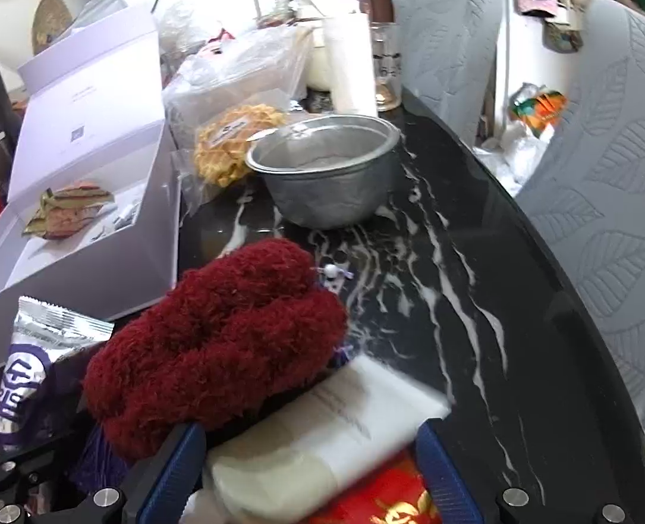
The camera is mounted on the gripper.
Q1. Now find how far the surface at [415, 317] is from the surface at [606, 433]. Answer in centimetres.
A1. The distance is about 11.4 cm.

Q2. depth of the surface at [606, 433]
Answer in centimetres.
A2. I'd estimate 11.5 cm.

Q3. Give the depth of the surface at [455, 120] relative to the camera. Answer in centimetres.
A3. The depth is 55.6 cm.

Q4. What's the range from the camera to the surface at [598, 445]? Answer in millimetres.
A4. That's 112 mm.

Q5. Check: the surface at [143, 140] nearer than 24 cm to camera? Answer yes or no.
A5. no

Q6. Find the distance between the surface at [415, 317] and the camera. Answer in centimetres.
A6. Its depth is about 18.1 cm.

